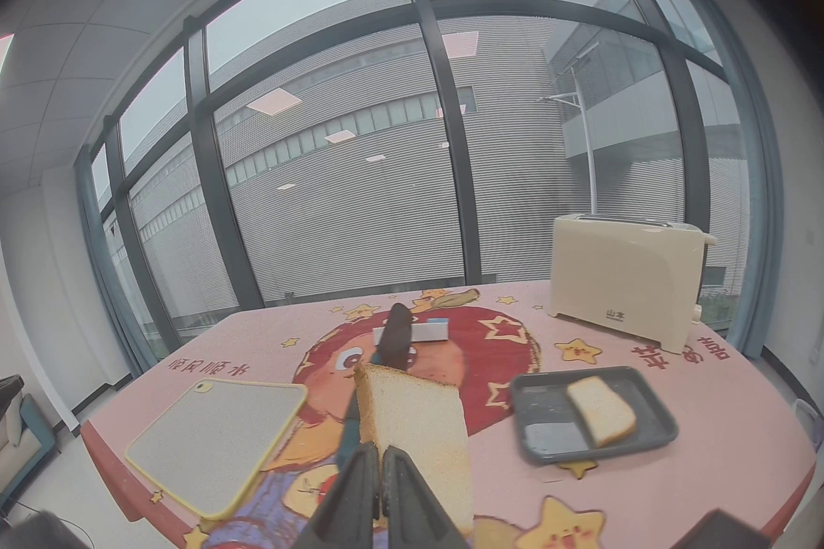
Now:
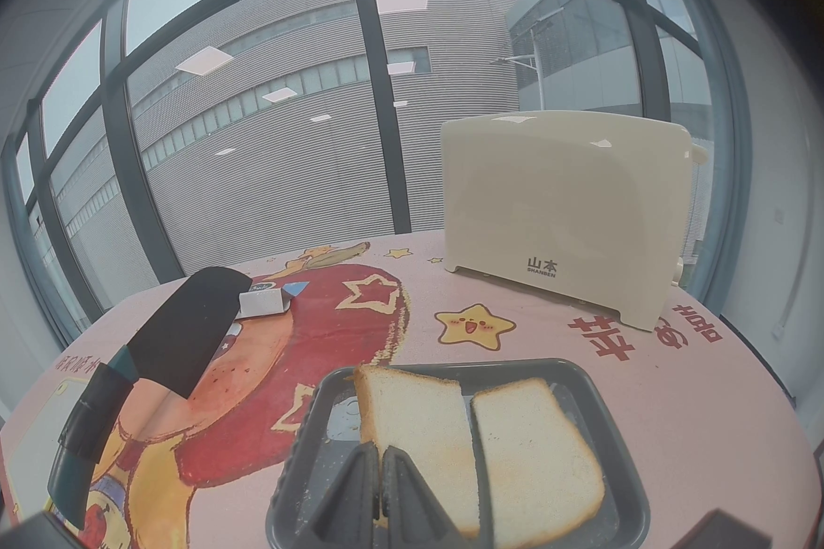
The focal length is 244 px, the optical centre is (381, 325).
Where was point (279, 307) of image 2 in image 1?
[444, 336]
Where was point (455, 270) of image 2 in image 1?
[556, 316]
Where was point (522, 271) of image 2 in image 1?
[603, 318]
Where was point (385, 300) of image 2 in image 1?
[517, 334]
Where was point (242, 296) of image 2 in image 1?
[414, 326]
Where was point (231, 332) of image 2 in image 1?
[411, 351]
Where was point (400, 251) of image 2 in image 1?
[507, 298]
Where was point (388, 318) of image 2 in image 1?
[526, 346]
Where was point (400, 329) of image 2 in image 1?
[537, 352]
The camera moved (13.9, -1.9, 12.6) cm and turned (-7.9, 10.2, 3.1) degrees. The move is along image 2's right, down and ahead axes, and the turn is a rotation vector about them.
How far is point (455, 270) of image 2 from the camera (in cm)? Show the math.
In image 1: (556, 316)
Lens distortion: too large to triangulate
Depth by eye ≈ 27.2 cm
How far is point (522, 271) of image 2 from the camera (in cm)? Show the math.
In image 1: (603, 318)
Lens distortion: too large to triangulate
Depth by eye ≈ 20.5 cm
